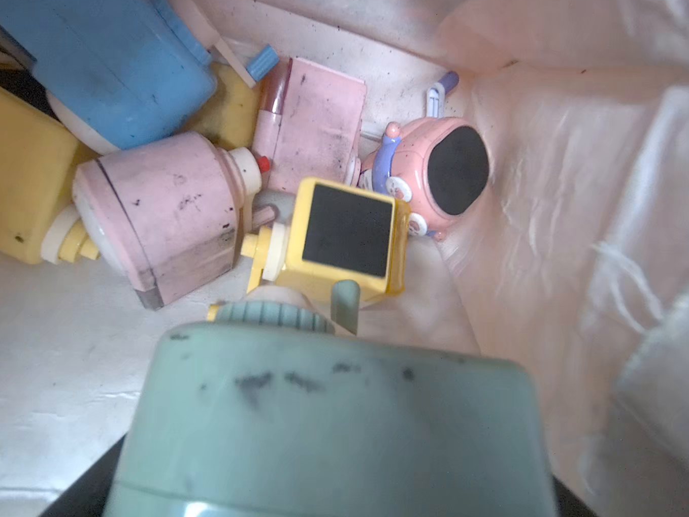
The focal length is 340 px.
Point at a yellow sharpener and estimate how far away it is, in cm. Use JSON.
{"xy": [345, 238], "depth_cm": 14.7}
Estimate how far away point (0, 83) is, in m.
0.160
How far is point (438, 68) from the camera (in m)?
0.258
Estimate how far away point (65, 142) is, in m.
0.169
